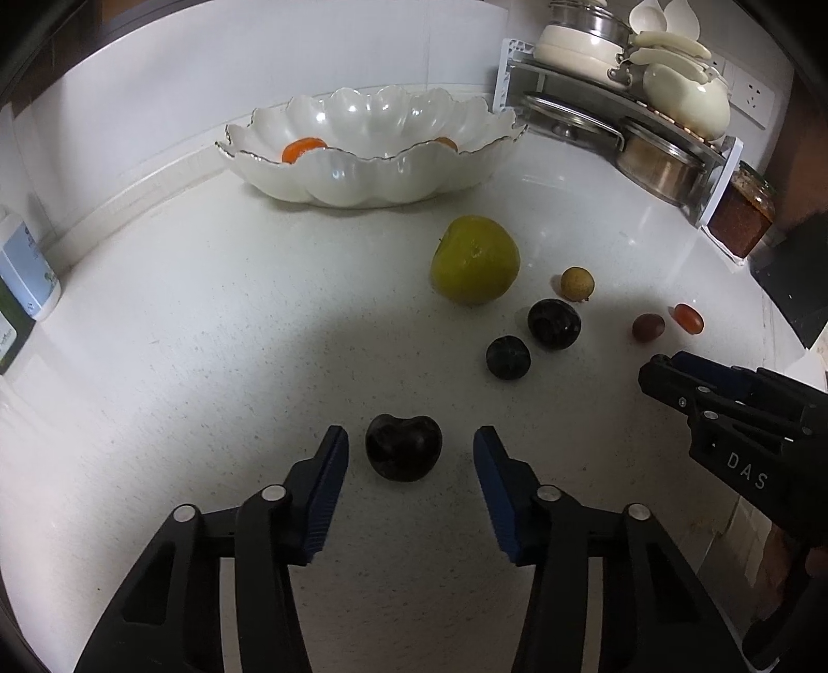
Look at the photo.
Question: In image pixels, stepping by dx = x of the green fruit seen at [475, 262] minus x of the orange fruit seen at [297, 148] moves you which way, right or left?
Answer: Right

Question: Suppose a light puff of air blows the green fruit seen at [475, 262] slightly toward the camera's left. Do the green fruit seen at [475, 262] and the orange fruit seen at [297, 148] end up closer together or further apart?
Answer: Closer together

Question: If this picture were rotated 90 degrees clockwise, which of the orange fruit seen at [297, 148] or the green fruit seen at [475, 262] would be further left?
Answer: The green fruit

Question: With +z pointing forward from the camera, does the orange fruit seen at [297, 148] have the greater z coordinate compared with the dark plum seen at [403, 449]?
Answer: Yes

